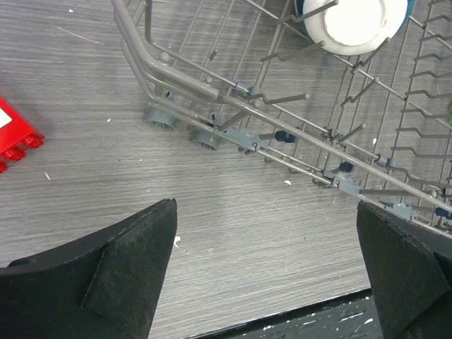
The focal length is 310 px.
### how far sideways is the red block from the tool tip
left: 0.195m

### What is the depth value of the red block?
~0.223m

